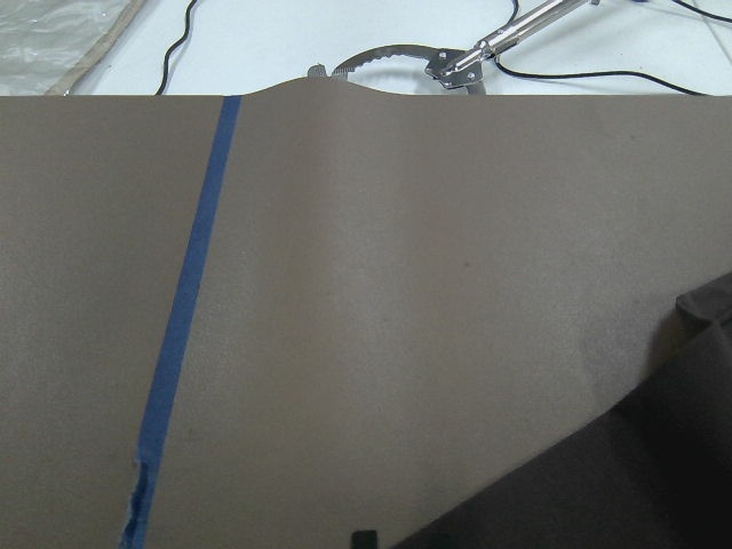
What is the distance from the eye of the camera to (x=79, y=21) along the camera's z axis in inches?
20.27

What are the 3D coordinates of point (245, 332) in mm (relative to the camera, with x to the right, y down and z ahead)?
(-50, 22, 219)

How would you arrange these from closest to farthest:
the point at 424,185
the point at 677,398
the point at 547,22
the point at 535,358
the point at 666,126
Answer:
the point at 677,398, the point at 535,358, the point at 424,185, the point at 666,126, the point at 547,22

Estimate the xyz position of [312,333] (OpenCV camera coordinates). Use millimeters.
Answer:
(-22, 23, 218)

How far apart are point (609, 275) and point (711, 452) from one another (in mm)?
82

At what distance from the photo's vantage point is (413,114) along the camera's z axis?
292 millimetres

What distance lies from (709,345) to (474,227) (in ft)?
0.345

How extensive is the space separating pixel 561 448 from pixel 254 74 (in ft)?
1.374

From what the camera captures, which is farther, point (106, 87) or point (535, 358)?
point (106, 87)

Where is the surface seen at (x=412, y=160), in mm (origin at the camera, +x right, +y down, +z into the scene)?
(23, -60, 273)

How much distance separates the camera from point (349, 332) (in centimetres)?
21.8

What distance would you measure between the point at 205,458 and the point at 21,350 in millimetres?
93

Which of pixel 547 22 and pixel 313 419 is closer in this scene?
pixel 313 419

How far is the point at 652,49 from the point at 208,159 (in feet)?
1.450

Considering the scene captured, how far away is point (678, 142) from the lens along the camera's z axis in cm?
27.8

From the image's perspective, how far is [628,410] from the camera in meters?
0.197

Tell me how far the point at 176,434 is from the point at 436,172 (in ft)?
0.554

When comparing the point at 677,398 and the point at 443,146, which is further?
the point at 443,146

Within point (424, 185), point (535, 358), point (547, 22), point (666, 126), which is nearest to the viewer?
point (535, 358)

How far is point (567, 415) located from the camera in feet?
0.649

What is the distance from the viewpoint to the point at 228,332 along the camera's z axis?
21.9 centimetres

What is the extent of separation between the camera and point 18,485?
0.186 meters

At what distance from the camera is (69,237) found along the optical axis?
0.247 meters
